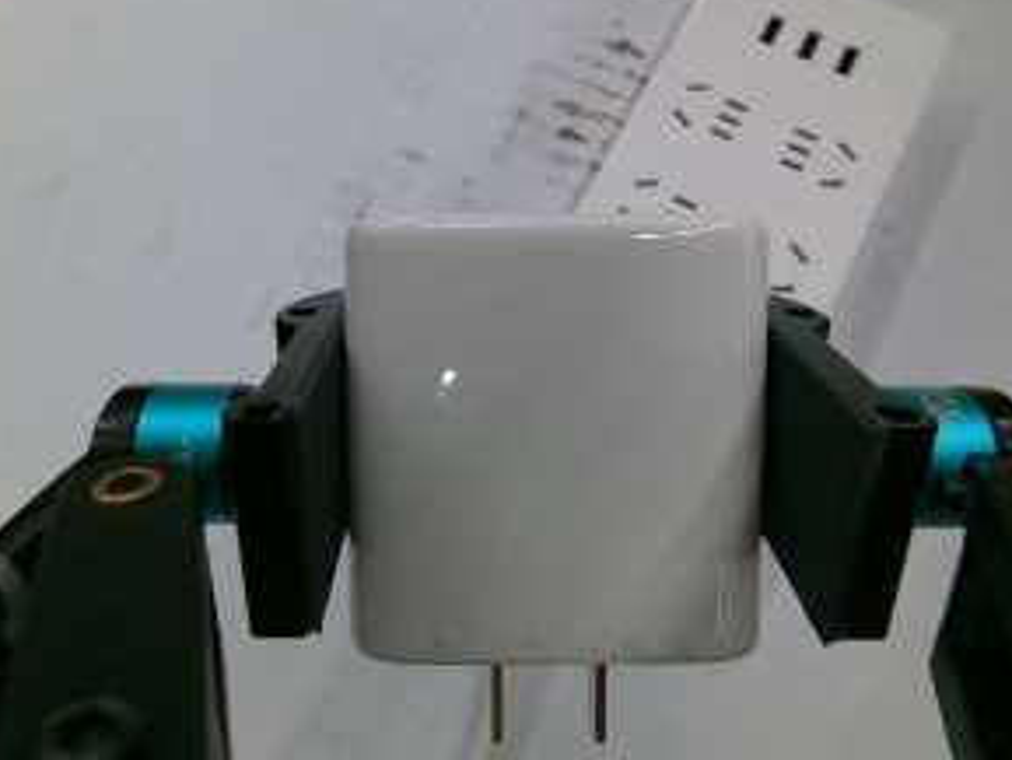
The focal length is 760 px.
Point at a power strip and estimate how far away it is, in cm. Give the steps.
Pixel: (772, 120)
Endpoints: (654, 71), (891, 177)
Apparent size = √((891 − 654)² + (177 − 71)²) = 260 px
Actual size ≈ 8.6 cm
Distance from the camera = focal length × actual size / apparent size = 760 × 8.6 / 260 = 25.1 cm
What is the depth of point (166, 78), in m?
0.31
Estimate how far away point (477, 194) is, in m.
0.29
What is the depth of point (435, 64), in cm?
30.6
